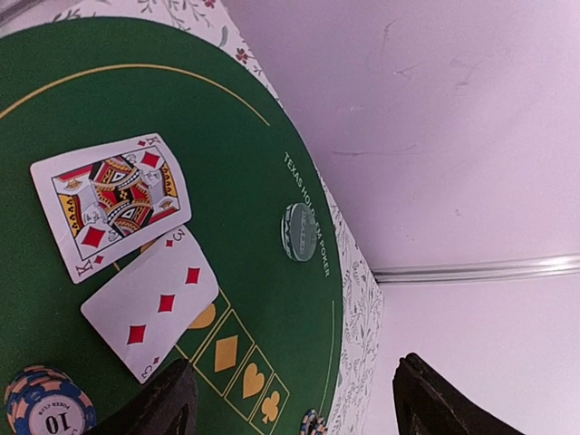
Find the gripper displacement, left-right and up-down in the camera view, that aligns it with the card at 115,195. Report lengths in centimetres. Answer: 9.0cm left and 3.7cm up to line up with the card at 115,195.
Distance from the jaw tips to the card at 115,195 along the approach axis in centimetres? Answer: That'd be 6.9cm.
